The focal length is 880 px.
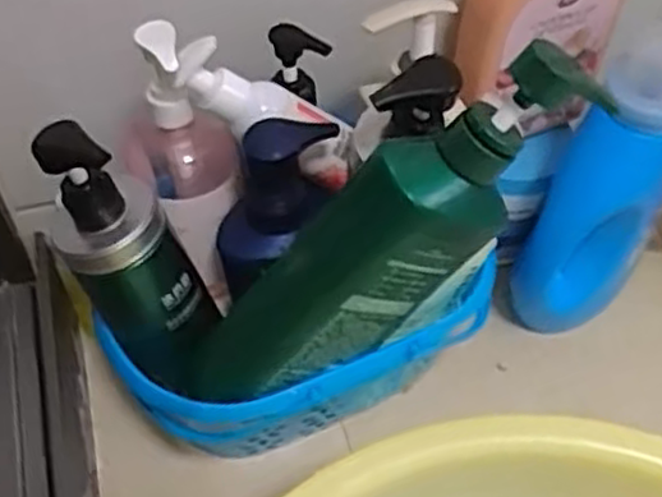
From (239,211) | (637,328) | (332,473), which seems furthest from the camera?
(637,328)

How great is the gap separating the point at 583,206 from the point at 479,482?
8.19 inches

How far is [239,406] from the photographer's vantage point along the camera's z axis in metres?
0.504

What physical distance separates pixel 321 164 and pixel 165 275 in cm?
11.2

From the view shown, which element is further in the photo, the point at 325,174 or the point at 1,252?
the point at 1,252

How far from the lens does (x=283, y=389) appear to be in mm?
503

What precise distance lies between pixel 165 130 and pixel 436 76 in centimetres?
16.1

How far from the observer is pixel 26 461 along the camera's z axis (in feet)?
2.043

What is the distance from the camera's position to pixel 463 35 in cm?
57.9

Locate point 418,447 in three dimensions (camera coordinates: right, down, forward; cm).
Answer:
(4.4, 10.2, 45.4)

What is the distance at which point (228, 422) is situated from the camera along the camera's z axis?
0.511 metres

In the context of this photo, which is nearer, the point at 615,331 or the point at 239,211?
the point at 239,211

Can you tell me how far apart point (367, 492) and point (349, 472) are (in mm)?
13

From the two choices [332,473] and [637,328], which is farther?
[637,328]

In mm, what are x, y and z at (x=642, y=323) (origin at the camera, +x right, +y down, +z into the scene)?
(238, 58, 693)

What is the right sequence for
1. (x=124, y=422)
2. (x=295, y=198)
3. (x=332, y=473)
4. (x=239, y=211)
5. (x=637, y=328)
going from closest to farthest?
(x=332, y=473) < (x=295, y=198) < (x=239, y=211) < (x=124, y=422) < (x=637, y=328)

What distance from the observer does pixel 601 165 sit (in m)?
0.572

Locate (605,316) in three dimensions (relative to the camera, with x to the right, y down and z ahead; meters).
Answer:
(0.211, 0.053, 0.695)

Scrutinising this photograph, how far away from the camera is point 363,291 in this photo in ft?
1.506

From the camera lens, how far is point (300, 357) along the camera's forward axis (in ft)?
1.610

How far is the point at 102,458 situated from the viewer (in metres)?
0.613

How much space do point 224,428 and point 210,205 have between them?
13.4 centimetres

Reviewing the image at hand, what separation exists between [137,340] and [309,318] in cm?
11.8
